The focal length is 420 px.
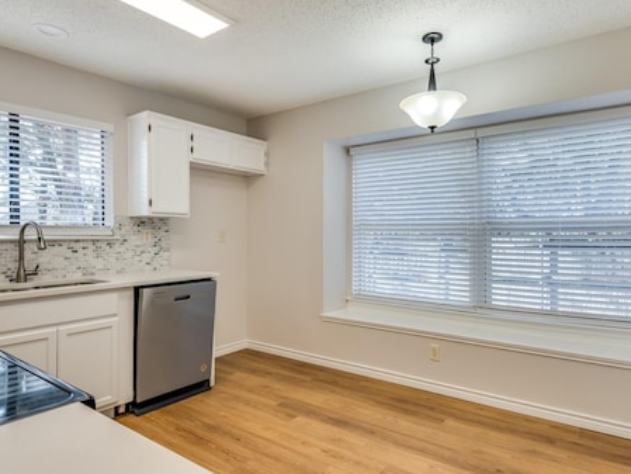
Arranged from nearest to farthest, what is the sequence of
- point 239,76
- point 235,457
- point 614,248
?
point 235,457, point 614,248, point 239,76

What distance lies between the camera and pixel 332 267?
400cm

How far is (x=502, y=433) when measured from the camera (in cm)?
258

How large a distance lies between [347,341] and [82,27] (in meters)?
2.99

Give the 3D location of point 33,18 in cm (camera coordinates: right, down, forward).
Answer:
(-160, -124, 238)

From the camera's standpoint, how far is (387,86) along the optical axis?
11.3ft

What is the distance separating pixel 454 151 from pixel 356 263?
139 cm

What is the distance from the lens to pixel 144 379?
291 centimetres

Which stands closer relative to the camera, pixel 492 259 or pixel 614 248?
pixel 614 248

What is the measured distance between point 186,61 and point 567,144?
108 inches

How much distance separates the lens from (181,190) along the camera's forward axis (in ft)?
11.5

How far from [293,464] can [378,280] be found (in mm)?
1989

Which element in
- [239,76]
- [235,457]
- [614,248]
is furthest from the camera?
[239,76]

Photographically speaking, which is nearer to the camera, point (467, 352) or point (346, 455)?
point (346, 455)

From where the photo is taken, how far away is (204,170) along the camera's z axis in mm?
4044

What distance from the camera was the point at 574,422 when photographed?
2.66 m

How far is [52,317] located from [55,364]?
0.28 meters

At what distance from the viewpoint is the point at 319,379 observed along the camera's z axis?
355 cm

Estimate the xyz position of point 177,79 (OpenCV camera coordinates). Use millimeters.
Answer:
(-1093, -1255, 3334)

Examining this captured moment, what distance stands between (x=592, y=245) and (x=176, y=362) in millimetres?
3003

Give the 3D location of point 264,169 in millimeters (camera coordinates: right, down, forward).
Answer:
(-511, -689, 4278)

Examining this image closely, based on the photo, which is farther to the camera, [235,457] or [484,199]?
[484,199]

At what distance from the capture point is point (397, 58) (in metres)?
2.89
